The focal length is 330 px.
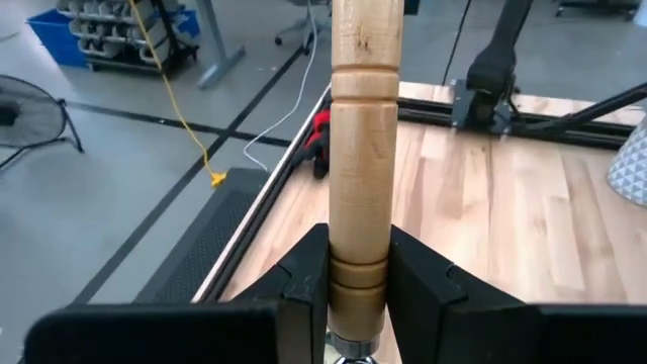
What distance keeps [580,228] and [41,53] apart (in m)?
4.556

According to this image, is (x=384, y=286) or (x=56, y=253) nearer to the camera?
(x=384, y=286)

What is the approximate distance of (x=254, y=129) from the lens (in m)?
2.247

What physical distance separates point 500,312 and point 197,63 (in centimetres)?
339.8

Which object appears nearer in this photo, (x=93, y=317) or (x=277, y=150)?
(x=93, y=317)

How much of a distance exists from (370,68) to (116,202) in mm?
2138

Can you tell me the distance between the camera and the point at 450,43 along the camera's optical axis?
2.944 m

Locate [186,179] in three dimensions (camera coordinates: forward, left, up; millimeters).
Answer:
(1939, 830, 33)

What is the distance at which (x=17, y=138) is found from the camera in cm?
206.1

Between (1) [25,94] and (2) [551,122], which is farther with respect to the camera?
(1) [25,94]

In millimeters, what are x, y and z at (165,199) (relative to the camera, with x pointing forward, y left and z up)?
(1836, 907, -83)

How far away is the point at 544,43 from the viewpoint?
2836 mm

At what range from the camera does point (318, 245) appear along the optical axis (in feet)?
0.285

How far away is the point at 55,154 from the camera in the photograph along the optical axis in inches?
86.25

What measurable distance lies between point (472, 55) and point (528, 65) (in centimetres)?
44.4

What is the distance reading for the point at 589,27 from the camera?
2991 millimetres

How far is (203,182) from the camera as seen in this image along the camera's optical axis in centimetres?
191.5

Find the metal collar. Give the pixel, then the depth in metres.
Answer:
[355,347], 0.093 metres
